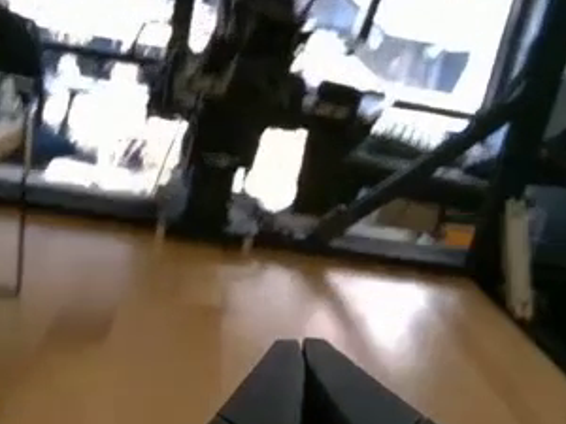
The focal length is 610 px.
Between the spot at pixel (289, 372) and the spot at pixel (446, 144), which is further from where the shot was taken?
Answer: spot at pixel (446, 144)
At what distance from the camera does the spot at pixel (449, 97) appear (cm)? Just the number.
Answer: 348
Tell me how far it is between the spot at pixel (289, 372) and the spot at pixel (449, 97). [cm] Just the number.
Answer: 358
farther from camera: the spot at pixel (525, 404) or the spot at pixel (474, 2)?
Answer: spot at pixel (474, 2)
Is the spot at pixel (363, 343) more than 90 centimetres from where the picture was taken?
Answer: no
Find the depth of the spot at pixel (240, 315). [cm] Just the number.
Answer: 57
